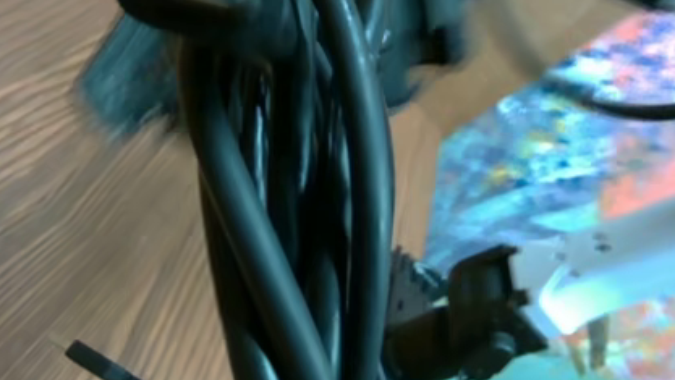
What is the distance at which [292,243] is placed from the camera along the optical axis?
0.07 m

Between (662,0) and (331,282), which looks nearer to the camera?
(331,282)

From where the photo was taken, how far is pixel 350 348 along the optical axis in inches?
2.82

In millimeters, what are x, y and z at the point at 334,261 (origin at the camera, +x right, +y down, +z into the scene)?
(0, 10, 74)

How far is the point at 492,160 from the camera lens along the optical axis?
99.7cm

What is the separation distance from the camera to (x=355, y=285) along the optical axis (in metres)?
0.07

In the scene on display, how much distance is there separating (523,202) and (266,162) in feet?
3.36

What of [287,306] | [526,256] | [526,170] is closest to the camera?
[287,306]

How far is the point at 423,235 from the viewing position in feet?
2.34

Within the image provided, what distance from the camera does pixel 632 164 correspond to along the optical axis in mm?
933

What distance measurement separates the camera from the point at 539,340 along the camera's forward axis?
0.38 meters

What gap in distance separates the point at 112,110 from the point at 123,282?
0.24 m

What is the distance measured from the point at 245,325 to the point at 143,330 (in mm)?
319

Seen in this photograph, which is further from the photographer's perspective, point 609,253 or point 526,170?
point 526,170

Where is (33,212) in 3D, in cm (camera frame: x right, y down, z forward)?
(-19.7, 1.5, 33.7)

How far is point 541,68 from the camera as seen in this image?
0.87 metres

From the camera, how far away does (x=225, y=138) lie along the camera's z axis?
6.4 centimetres

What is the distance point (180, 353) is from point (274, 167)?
1.072 feet

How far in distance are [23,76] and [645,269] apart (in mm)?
456

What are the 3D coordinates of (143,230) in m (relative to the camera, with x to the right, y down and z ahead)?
(-0.146, 0.030, 0.392)

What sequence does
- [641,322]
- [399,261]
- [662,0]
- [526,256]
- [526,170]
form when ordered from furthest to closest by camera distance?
[641,322]
[526,170]
[399,261]
[526,256]
[662,0]

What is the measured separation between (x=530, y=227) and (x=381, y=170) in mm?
1052
